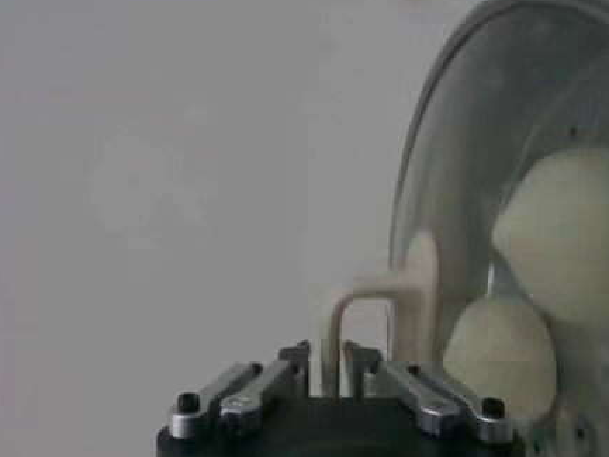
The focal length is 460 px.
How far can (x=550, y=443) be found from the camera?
251 millimetres

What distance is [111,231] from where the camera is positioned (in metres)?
0.498

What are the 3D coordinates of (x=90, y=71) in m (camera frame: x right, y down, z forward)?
(-0.232, -0.170, 0.506)

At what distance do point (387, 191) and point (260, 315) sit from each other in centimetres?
19.5

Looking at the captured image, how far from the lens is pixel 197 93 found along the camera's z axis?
51.1 centimetres

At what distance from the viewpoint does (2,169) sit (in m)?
0.494

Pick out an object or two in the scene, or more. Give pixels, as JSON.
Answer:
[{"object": "handle", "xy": [373, 286]}]

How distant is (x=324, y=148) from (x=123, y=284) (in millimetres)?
264

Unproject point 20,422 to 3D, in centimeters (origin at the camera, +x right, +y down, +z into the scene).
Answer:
(-30.1, 20.6, 48.5)

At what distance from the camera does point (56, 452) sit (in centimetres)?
48.6

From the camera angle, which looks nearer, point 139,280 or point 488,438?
point 488,438

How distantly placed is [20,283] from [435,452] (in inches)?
19.39

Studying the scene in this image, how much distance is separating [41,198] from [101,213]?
0.065 meters

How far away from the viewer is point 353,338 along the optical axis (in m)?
0.510

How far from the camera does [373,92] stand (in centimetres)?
52.2

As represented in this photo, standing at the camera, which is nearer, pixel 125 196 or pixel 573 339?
pixel 573 339

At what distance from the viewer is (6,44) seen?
1.643ft
